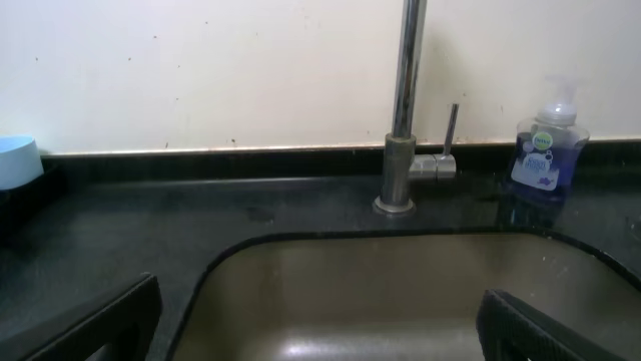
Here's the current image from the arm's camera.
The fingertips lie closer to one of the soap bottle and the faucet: the faucet.
